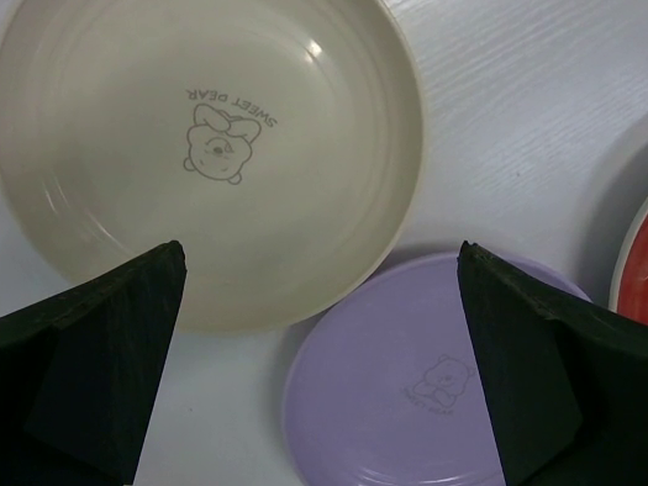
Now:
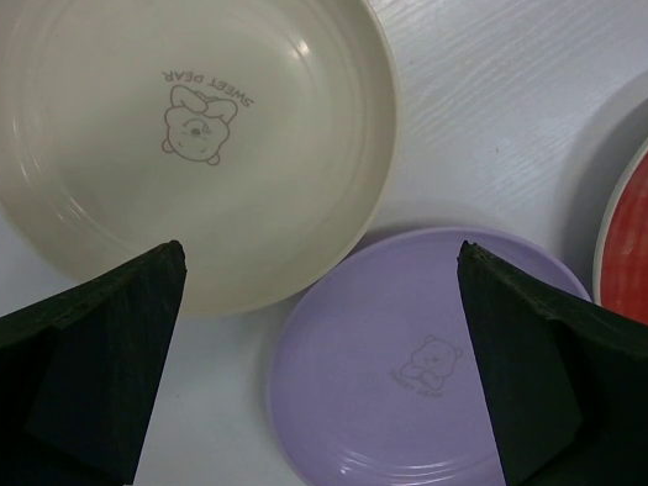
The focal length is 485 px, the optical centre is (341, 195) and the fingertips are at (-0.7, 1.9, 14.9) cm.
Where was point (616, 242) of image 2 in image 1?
[634, 269]
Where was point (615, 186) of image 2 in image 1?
[636, 215]
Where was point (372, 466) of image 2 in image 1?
[385, 482]
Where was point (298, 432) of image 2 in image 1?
[313, 449]
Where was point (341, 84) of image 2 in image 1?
[363, 101]
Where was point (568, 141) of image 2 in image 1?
[588, 167]
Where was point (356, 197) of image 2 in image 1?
[378, 218]
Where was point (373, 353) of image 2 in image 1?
[387, 372]
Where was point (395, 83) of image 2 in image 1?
[422, 100]
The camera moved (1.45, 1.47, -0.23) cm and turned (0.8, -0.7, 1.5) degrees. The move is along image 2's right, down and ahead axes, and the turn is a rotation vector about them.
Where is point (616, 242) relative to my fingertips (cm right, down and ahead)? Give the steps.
Match in image 1: (634, 269)
Lens distortion: small
With the camera's turn undone = (634, 269) rotated by (-0.8, 0.7, -1.5) degrees = (645, 269)
Disparity in x = 645 - 616 = 29 px
Pixels from centre = 645 - 341 = 304 px
Depth = (focal length * move right - pixels from centre * move ahead) / disparity = (485 * 1.45 - 304 * (-0.23)) / 29 = (703.25 - (-69.92)) / 29 = 773.17 / 29 = 26.7 cm
Right of the camera: about 15.3 cm
Down from the camera: about 2.6 cm
From the fingertips = (right, down, depth) - fingertips = (15.3, 2.6, 26.7) - (-0.7, 1.9, 14.9) = (16.0, 0.7, 11.8) cm
Between the fingers? no
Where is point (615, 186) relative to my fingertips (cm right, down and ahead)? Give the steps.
Match in image 1: (636, 215)
Lens distortion: small
With the camera's turn undone = (636, 215) rotated by (-0.8, 0.7, -1.5) degrees = (645, 214)
Disparity in x = 645 - 615 = 30 px
Pixels from centre = 645 - 341 = 304 px
Depth = (focal length * move right - pixels from centre * move ahead) / disparity = (485 * 1.45 - 304 * (-0.23)) / 30 = (703.25 - (-69.92)) / 30 = 773.17 / 30 = 25.8 cm
Right of the camera = (x - centre x) * depth / focal length = (615 - 341) * 25.8 / 485 = 14.6 cm
Down from the camera = (y - centre y) * depth / focal length = (186 - 195) * 25.8 / 485 = -0.5 cm
From the fingertips = (right, down, depth) - fingertips = (14.6, -0.5, 25.8) - (-0.7, 1.9, 14.9) = (15.3, -2.4, 10.9) cm
Between the fingers? no
